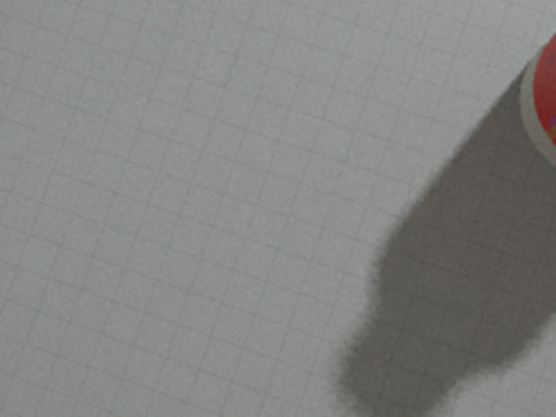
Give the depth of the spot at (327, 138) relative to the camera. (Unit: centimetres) approximately 31.9cm
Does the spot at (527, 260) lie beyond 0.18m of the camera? yes
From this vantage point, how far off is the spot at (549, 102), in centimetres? approximately 29.2cm
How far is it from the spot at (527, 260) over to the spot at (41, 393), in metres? approximately 0.152m
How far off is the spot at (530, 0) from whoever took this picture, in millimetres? approximately 325mm
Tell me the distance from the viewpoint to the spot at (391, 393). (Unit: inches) approximately 12.3in
